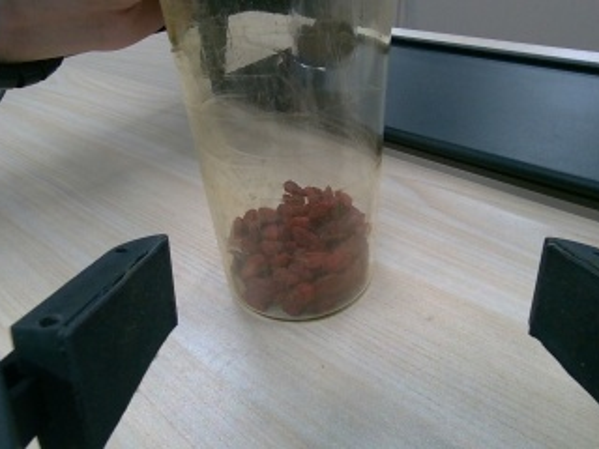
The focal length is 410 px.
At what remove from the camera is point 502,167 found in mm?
220

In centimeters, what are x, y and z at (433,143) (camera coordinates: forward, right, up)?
(24.1, 8.1, 4.9)

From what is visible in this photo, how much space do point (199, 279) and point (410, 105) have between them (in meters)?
0.21

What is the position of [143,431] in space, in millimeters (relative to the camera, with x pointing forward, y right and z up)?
(131, -50, -66)

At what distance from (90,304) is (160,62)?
1.455ft

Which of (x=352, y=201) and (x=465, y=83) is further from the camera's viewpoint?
(x=465, y=83)

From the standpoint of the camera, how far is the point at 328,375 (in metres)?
0.14

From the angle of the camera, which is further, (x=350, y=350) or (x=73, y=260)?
(x=73, y=260)

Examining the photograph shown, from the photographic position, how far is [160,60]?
1.487 feet

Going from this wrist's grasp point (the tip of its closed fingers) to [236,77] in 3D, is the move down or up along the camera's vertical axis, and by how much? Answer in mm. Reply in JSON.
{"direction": "up", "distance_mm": 45}

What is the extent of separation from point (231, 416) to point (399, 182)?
0.512 feet

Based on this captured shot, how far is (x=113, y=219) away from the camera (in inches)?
8.76

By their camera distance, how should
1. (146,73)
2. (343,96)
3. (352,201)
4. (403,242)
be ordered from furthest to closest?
(146,73), (403,242), (352,201), (343,96)

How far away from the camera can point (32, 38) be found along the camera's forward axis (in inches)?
8.83

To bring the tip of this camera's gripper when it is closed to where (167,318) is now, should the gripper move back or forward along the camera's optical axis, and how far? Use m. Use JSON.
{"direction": "back", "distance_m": 0.018}

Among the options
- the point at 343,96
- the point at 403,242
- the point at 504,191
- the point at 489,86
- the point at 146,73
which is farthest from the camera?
the point at 146,73

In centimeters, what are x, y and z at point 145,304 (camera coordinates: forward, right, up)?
(8.2, -3.1, -1.6)

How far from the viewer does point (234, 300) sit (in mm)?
172

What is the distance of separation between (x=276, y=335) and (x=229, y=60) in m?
0.10

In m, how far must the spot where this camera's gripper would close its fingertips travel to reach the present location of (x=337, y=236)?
0.03

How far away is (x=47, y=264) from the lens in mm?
197

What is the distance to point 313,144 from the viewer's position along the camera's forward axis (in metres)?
0.12

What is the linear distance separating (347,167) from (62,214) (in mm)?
180

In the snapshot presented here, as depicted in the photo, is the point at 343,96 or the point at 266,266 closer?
the point at 343,96

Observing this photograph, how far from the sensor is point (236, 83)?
0.11 meters

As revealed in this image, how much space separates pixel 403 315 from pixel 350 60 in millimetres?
99

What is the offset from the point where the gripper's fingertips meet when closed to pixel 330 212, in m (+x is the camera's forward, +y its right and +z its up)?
(0.021, -0.003, 0.011)
